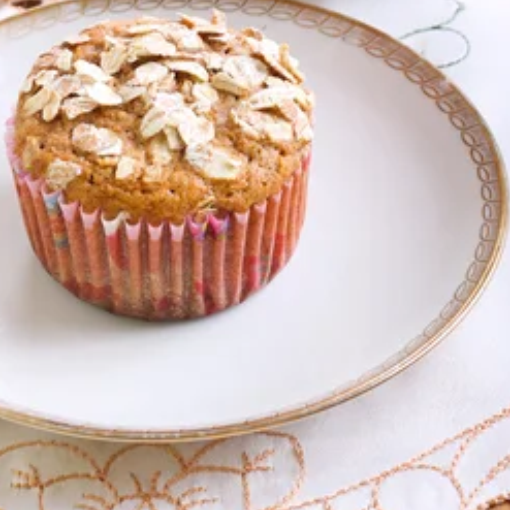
sensor-to-muffin paper liner @ <162, 250> distance (inches) = 24
camera range to the muffin @ <164, 164> (inches) = 24
the white plate @ <209, 368> z distance from camera (inches) = 24
d(the white plate @ <209, 368>, the muffin paper liner @ <162, 250>) (inches) = 1
distance between the point at <34, 180> and the point at <224, 244> (inches) = 2
depth to the point at <34, 180> (inches) = 24
